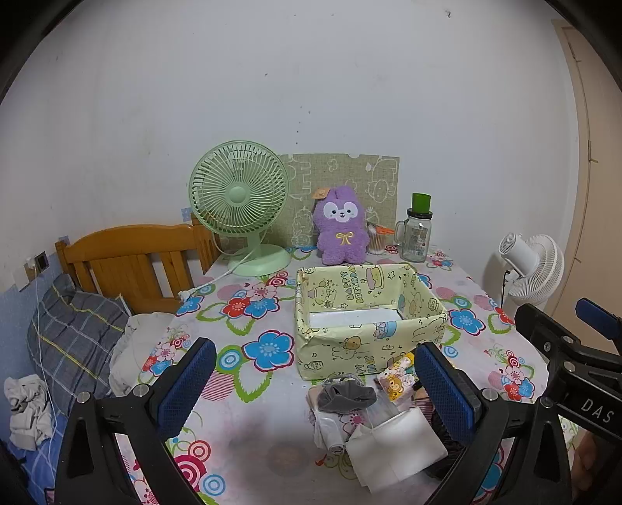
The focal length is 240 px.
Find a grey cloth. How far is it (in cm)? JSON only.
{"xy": [344, 397], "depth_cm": 22.5}
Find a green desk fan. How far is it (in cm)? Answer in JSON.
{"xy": [238, 188], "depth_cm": 43.9}
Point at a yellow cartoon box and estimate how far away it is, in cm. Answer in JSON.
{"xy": [359, 349], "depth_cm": 27.3}
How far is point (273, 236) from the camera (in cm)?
73.4
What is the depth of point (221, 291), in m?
0.519
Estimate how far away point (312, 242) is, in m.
0.747
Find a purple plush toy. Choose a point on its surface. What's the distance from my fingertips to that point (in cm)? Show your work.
Where the fingertips would meet: at (313, 334), depth: about 13.1 cm
Purple plush toy: at (338, 214), depth: about 61.0 cm
Forward = object depth - fingertip depth = 61.0 - 13.1 = 47.9 cm
Right of the fingertips: about 6.4 cm
Down from the fingertips: about -18.4 cm
Distance = sqrt(forward^2 + right^2 + down^2) = sqrt(47.9^2 + 6.4^2 + (-18.4)^2) = 51.7 cm
